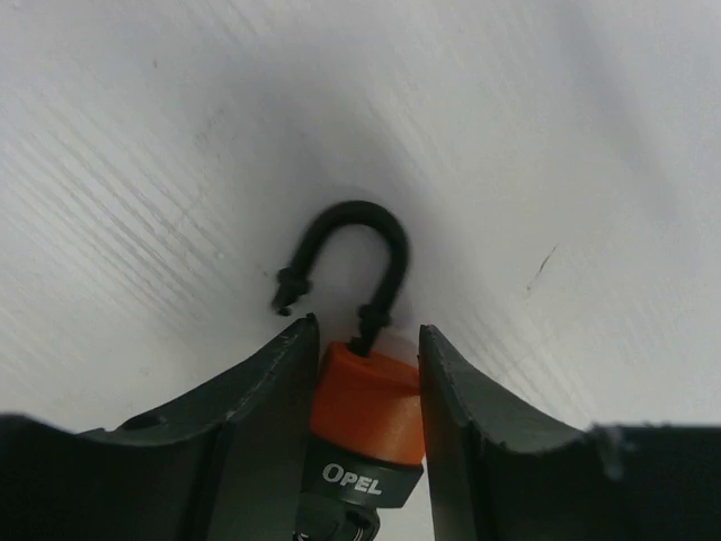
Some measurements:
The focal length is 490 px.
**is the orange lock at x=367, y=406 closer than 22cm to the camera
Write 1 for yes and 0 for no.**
1

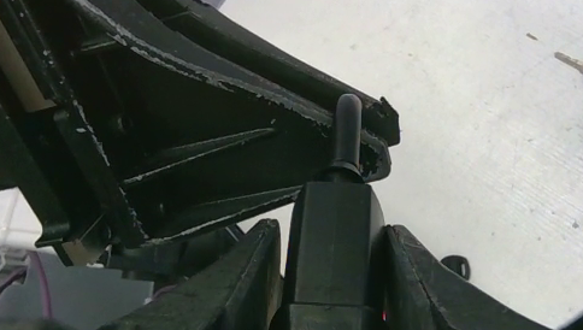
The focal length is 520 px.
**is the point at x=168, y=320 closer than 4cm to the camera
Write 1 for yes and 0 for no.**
0

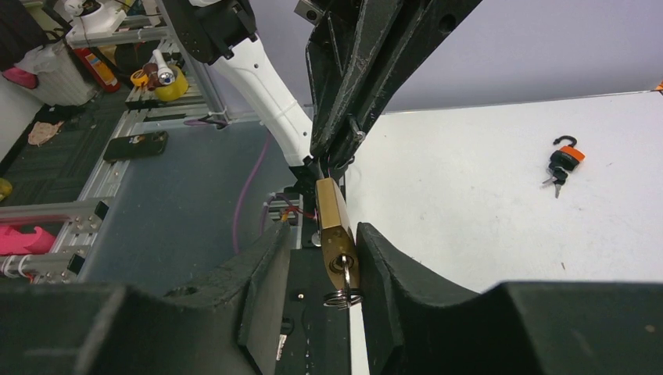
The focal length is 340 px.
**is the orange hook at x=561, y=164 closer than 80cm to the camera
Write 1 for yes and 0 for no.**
1

